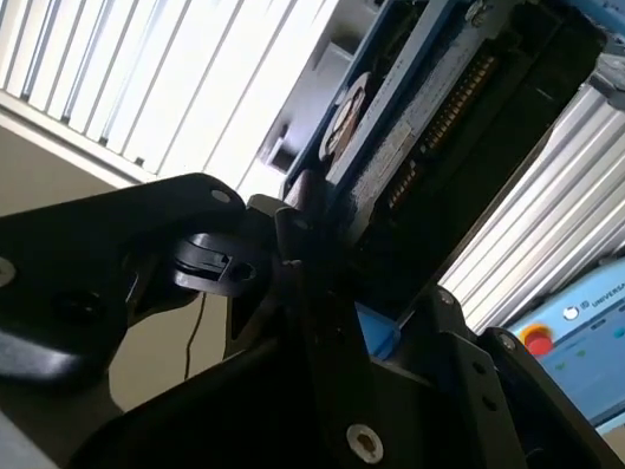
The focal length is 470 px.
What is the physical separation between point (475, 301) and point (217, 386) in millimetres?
522

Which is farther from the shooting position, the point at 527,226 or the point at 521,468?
the point at 527,226

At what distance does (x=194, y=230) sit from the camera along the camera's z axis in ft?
0.327

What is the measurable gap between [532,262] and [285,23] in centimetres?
36.8

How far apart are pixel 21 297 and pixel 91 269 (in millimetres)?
11

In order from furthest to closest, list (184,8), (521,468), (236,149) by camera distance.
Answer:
(236,149) → (184,8) → (521,468)

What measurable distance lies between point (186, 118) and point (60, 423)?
0.436 meters

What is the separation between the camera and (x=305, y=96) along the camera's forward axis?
0.448 meters

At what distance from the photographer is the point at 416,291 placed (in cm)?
11.5

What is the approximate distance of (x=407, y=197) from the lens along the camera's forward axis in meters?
0.110

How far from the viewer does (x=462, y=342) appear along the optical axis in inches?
3.95

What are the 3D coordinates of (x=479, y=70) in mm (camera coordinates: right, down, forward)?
(36, -35, 99)

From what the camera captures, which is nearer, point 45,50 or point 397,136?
point 397,136

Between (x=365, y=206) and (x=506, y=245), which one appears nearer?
(x=365, y=206)

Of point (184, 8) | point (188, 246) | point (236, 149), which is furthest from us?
point (236, 149)

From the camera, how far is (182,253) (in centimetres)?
10.2

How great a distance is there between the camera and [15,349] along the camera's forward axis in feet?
0.205

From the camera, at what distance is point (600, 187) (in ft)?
1.564

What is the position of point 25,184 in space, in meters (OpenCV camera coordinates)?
(-0.793, -0.137, 1.324)

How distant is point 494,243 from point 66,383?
1.663ft

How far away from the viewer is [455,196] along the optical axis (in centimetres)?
10.7

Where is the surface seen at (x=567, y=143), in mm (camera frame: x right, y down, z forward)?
(258, -92, 458)
